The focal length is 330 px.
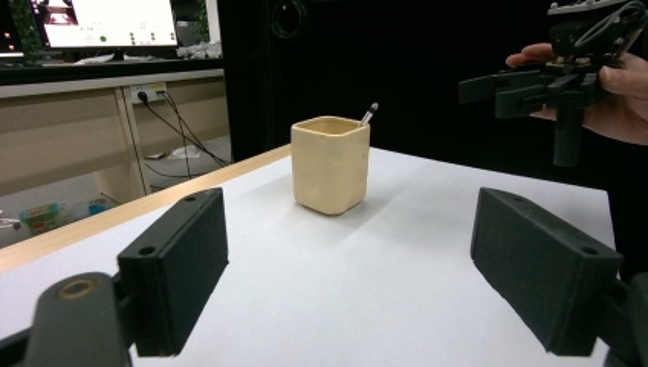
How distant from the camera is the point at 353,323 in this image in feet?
0.893

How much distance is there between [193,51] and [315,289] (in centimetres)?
196.8

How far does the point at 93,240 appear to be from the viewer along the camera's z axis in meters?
0.380

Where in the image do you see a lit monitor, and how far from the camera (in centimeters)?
(107, 23), 165.5 centimeters

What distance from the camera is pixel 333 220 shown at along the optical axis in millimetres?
425

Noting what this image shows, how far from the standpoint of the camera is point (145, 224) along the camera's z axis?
1.364ft

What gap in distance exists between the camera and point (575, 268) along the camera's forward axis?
6.6 cm

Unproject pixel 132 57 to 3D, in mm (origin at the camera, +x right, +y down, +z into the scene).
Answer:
(-1008, -665, 1731)

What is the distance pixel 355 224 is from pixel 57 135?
4.753 feet

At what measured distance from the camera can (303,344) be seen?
9.97 inches

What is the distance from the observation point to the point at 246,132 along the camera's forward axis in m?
1.585

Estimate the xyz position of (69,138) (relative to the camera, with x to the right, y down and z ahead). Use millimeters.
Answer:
(-1050, -187, 1358)

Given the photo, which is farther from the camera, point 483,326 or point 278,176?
point 278,176

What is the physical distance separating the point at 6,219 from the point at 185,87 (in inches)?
42.81

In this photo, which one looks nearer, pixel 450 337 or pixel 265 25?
pixel 450 337

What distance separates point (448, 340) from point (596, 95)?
0.255 m

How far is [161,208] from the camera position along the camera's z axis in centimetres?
45.7

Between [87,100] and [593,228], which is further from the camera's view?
[87,100]
